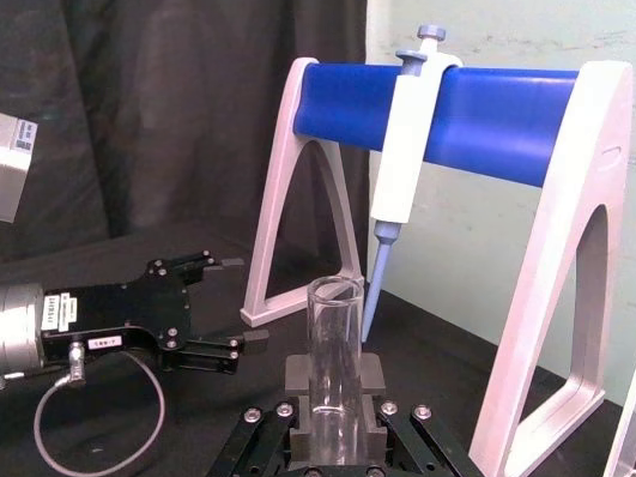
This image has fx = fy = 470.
Q: what depth is the spot at x=110, y=428 at
(in cm) Round it.
A: Roughly 37 centimeters.
Q: Let me know the depth of the spot at x=135, y=218. (in cm) Round it.
A: Roughly 75 centimeters.
Q: How far off is the spot at x=634, y=171 from the spot at x=135, y=218? (in cm) Round it.
A: Roughly 71 centimeters.
Q: Depth-wise, the spot at x=386, y=225 or the spot at x=383, y=345: which comes first?
A: The spot at x=386, y=225.
Q: Camera distance of the spot at x=634, y=171? (in cm) Round it.
A: Roughly 61 centimeters.
Q: Which is the more faraway one, the spot at x=32, y=447 or the spot at x=259, y=266?
A: The spot at x=259, y=266.
Q: The spot at x=383, y=345 to the spot at x=259, y=266, how far? (in cm) Round it.
A: Roughly 15 centimeters.
